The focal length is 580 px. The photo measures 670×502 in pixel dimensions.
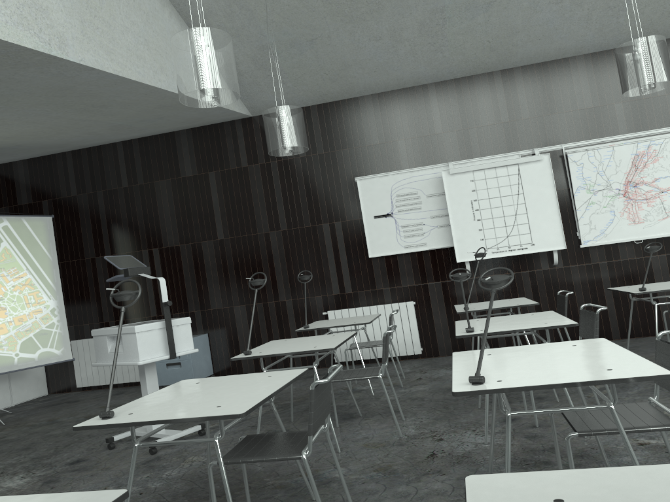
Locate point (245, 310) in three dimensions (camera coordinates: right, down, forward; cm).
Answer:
(-114, 76, 733)

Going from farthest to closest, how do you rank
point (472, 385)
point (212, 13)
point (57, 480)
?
point (212, 13) → point (57, 480) → point (472, 385)

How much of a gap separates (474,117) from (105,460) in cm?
526

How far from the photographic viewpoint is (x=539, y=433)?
353cm

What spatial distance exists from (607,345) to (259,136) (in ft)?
18.5

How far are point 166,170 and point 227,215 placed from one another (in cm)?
104

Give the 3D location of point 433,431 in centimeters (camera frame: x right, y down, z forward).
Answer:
(65, 120, 384)

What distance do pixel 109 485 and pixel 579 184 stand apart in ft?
18.0

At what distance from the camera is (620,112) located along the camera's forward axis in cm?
654

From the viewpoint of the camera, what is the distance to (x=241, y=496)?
3.12m

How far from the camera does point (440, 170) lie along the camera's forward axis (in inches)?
270

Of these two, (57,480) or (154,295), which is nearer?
(57,480)

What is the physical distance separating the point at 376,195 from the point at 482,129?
4.78 feet

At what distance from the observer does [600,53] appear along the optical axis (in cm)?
662

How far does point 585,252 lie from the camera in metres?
6.54

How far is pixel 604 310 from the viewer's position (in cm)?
649

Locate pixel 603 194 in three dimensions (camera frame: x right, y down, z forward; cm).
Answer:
(297, -63, 641)

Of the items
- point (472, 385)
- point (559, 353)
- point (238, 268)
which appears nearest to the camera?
point (472, 385)

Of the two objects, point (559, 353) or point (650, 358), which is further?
point (650, 358)

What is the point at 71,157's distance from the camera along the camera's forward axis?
7.90 metres

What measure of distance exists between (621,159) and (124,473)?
575 centimetres

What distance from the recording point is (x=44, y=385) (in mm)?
7848
